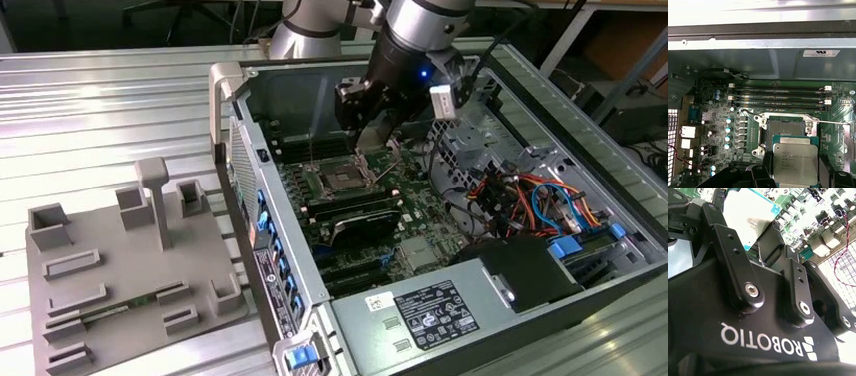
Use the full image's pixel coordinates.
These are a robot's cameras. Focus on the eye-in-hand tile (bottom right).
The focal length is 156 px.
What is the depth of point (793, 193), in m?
0.202
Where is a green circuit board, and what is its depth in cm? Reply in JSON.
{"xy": [794, 208], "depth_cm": 21.5}
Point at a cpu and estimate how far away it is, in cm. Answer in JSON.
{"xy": [747, 215], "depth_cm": 15.1}
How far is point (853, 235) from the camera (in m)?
0.223
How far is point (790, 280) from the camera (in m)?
0.096
